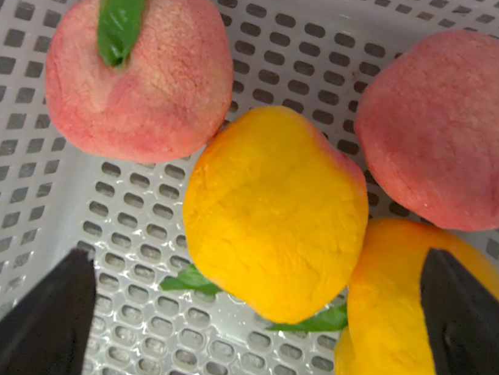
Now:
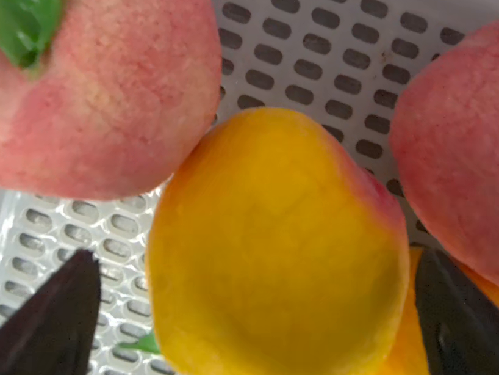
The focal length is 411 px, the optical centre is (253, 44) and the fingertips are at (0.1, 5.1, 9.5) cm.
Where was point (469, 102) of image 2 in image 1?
[395, 87]
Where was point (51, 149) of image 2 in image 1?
[131, 111]
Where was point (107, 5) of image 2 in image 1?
[164, 27]
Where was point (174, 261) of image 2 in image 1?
[204, 193]
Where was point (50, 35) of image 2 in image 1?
[130, 46]
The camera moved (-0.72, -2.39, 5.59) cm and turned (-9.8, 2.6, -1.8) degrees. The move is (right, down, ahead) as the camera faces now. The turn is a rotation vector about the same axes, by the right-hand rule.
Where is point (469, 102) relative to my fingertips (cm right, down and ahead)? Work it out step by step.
Same point in image 1: (395, 87)
Lens distortion: small
With the camera's turn undone = (395, 87) rotated by (9.8, -2.6, 1.8) degrees = (374, 20)
Parallax in x = 374 − 469 = -95 px
Pixels from centre = 374 − 253 = 121 px
Depth = (focal length × move right − pixels from centre × move ahead) ÷ parallax = (411 × (-0.72) − 121 × 5.59) ÷ (-95) = (-295.92 − 676.39) ÷ (-95) = -972.31 ÷ (-95) = 10.2 cm
Right of the camera = (x − centre x) × depth ÷ focal length = (469 − 253) × 10.2 ÷ 411 = 5.4 cm
Down from the camera = (y − centre y) × depth ÷ focal length = (102 − 44) × 10.2 ÷ 411 = 1.4 cm
From the fingertips = (right, down, depth) − fingertips = (5.4, 1.4, 10.2) − (0.1, 5.1, 9.5) = (5.3, -3.7, 0.7) cm
Would the fingertips close on that exact spot? no
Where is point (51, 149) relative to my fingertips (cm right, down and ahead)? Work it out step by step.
Same point in image 1: (131, 111)
Lens distortion: small
With the camera's turn undone = (131, 111) rotated by (9.8, -2.6, 1.8) degrees = (111, 36)
Parallax in y = 36 − 149 = -113 px
Pixels from centre = 36 − 44 = -8 px
Depth = (focal length × move down − pixels from centre × move ahead) ÷ parallax = (411 × (-2.39) − (-8) × 5.59) ÷ (-113) = (-982.29 − (-44.72)) ÷ (-113) = -937.57 ÷ (-113) = 8.3 cm
Right of the camera = (x − centre x) × depth ÷ focal length = (51 − 253) × 8.3 ÷ 411 = -4.1 cm
Down from the camera = (y − centre y) × depth ÷ focal length = (149 − 44) × 8.3 ÷ 411 = 2.1 cm
From the fingertips = (right, down, depth) − fingertips = (-4.1, 2.1, 8.3) − (0.1, 5.1, 9.5) = (-4.2, -3.0, -1.2) cm
Would the fingertips close on that exact spot? no
